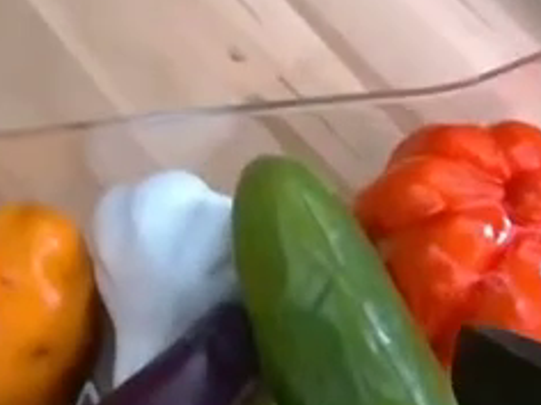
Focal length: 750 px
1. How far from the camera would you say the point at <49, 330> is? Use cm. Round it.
22
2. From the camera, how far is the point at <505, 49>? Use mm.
340
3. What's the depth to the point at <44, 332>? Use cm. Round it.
22
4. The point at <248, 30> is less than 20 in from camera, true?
yes
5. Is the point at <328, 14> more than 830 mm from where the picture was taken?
no
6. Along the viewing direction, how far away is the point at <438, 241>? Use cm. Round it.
22
